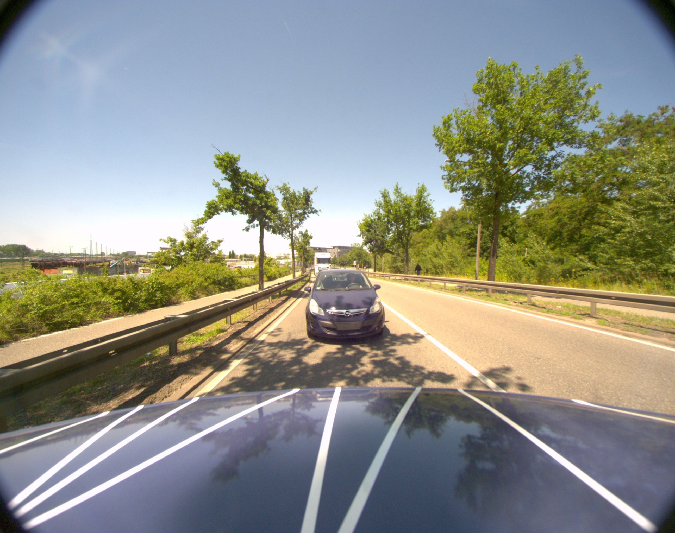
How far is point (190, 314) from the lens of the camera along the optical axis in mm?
8045

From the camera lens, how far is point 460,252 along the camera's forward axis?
104 feet

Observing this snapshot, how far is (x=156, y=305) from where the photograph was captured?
824 cm

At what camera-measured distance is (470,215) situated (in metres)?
10.8

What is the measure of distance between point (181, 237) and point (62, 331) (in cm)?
1209

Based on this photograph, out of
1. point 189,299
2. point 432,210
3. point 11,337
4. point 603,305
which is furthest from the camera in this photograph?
point 432,210

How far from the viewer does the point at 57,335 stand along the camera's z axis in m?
5.31

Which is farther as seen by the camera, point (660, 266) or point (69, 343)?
point (660, 266)

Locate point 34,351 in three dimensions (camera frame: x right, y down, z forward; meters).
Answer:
(-5.73, 1.55, 4.46)

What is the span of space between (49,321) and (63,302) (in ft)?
2.64

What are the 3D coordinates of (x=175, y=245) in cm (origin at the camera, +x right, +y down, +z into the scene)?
(-1116, -160, 1618)

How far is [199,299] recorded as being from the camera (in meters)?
11.0

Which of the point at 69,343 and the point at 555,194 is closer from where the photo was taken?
the point at 69,343

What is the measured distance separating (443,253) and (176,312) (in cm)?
2608

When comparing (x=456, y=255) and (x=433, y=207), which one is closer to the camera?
(x=433, y=207)

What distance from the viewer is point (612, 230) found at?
12.3 metres

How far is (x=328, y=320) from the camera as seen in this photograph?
4639mm

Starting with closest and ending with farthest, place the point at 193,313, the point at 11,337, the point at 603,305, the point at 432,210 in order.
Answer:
the point at 11,337, the point at 603,305, the point at 193,313, the point at 432,210

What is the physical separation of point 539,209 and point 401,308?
901 inches

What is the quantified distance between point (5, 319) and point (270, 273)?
20.8m

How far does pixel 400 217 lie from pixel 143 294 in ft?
63.0

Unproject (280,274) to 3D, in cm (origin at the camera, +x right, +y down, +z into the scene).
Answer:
(-842, 74, 3424)

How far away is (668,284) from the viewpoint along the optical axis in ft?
33.0
